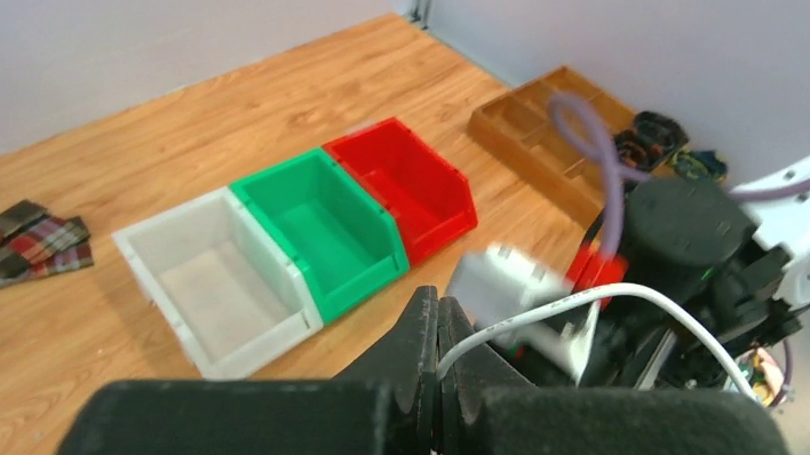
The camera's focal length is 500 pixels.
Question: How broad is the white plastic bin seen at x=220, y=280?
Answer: 120mm

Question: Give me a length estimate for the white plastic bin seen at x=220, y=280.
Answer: 185mm

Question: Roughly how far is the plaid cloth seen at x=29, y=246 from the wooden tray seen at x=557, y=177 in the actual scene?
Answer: 641mm

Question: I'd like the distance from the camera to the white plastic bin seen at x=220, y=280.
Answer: 545mm

